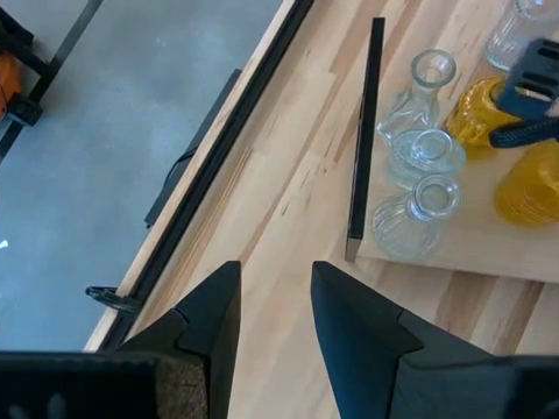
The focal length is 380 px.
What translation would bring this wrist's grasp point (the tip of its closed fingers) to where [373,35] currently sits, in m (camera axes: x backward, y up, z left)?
(-0.233, 0.175, -0.082)

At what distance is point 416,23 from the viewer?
541 millimetres

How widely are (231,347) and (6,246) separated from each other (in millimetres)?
1812

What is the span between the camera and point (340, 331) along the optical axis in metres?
0.08

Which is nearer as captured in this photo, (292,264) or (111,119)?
(292,264)

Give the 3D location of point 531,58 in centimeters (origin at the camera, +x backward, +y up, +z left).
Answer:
(-27.3, 10.3, -17.2)

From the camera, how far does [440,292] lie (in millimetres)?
453

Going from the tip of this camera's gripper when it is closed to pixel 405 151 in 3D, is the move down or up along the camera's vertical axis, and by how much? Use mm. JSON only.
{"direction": "up", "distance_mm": 75}

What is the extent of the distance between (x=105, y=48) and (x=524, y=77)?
5.932 ft

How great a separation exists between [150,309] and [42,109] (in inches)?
60.72

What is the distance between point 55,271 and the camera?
1433 mm

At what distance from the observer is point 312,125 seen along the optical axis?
20.54 inches

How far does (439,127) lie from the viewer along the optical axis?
17.84 inches

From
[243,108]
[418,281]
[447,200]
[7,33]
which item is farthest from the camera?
[7,33]

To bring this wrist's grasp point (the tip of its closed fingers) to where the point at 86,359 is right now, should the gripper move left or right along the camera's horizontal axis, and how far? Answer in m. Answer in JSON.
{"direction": "left", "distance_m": 0.018}

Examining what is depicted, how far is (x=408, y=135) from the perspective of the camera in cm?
37.8

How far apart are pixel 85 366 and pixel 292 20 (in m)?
0.60

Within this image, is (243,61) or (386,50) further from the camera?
(243,61)

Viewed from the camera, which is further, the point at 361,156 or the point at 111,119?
the point at 111,119

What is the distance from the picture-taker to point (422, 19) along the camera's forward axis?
54.2cm

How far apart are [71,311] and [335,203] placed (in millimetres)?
1316

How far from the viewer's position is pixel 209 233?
501 mm

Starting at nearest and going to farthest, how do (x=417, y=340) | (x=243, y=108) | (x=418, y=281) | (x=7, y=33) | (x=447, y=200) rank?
(x=417, y=340)
(x=447, y=200)
(x=418, y=281)
(x=243, y=108)
(x=7, y=33)

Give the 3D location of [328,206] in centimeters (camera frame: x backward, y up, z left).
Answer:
(-49.2, 0.4, -6.2)

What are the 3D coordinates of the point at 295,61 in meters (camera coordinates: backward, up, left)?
(-0.549, 0.214, -0.022)

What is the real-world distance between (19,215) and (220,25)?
1190 mm

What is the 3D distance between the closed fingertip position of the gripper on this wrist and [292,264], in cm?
37.4
